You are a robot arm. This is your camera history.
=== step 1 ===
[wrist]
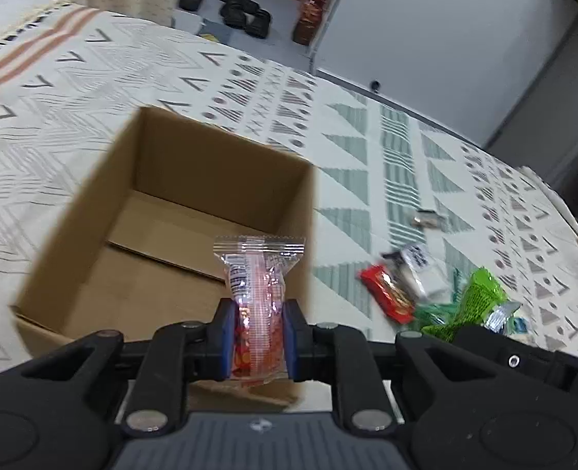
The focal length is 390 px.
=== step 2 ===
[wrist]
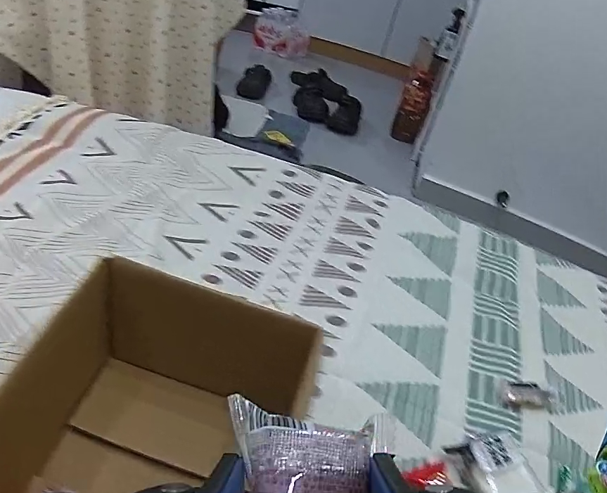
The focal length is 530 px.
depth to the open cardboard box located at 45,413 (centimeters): 27.2
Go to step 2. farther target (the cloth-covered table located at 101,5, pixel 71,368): cloth-covered table located at 101,5
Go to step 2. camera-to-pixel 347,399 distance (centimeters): 38.9
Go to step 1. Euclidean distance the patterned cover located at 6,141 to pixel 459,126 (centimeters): 176.3
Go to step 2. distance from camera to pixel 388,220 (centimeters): 61.7
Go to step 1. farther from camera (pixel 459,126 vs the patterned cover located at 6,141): pixel 459,126
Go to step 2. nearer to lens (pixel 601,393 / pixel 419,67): pixel 601,393
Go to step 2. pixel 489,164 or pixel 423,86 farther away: pixel 423,86
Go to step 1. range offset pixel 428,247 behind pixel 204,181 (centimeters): 13.3
